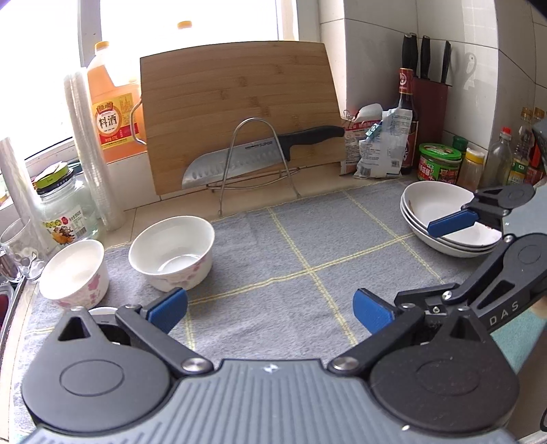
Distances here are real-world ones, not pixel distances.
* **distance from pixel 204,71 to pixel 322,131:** 9.2 in
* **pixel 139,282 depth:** 11.5 in
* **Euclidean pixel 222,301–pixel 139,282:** 4.5 in
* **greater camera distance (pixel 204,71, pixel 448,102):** Pixel 448,102
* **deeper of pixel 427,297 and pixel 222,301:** Pixel 222,301
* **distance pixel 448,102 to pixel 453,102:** 0.7 in
